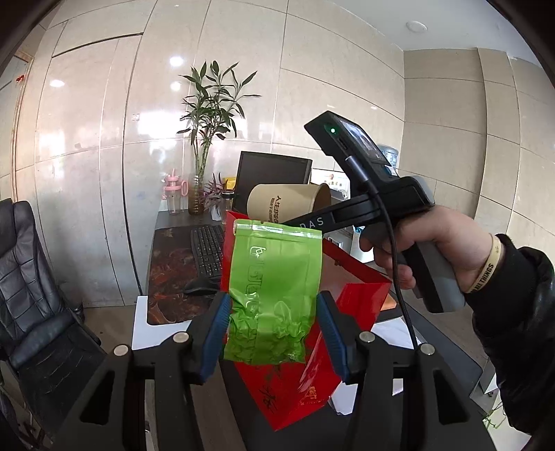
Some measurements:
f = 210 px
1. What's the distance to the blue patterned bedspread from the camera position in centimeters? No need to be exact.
This photo doesn't show any blue patterned bedspread.
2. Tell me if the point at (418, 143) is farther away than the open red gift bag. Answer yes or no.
Yes
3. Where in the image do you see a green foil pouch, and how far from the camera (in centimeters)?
(273, 288), 11 cm
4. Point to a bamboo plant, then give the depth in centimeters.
(205, 138), 116 cm
